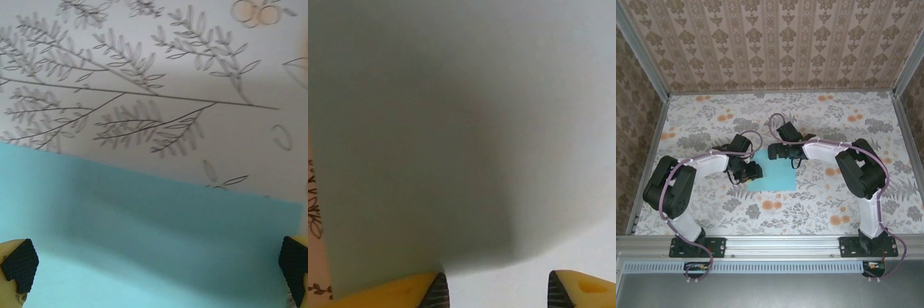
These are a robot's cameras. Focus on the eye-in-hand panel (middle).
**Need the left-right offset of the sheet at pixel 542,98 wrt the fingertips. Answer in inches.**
0.4 inches to the right.

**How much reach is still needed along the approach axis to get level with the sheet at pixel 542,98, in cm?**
~1.4 centimetres.

